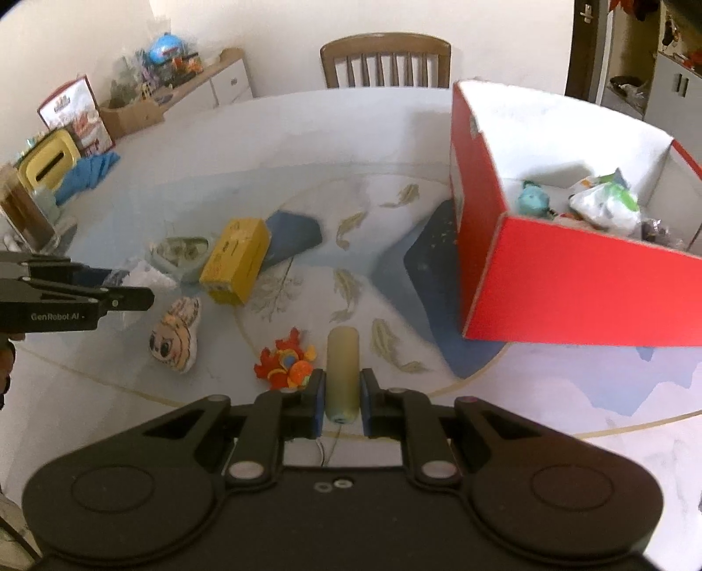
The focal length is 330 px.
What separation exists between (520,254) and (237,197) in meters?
0.32

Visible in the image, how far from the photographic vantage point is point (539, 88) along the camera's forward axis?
93.5 centimetres

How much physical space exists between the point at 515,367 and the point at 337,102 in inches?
20.05

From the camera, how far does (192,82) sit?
2.548 ft

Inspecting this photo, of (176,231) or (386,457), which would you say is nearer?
(386,457)

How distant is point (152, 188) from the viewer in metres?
0.41

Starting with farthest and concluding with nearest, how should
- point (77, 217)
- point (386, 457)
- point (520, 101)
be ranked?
1. point (77, 217)
2. point (520, 101)
3. point (386, 457)

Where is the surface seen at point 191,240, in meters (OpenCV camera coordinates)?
(-0.152, -0.060, 0.297)

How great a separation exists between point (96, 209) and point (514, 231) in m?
0.59

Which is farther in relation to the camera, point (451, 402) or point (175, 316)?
point (175, 316)

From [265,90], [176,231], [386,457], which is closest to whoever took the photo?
[386,457]

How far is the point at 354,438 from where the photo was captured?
0.19 m

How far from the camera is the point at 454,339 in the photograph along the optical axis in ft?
0.71

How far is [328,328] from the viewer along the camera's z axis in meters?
0.23

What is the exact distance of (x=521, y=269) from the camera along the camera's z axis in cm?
14.8

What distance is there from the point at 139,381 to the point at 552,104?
17.94 inches

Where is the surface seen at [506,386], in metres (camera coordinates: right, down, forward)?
(0.107, 0.056, 0.191)

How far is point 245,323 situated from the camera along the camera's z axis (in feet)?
0.81

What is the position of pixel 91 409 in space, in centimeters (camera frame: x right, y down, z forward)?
(-22.5, 9.5, 21.4)

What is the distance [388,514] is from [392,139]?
426 mm

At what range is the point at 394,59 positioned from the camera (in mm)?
939

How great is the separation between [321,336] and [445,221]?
15.7cm
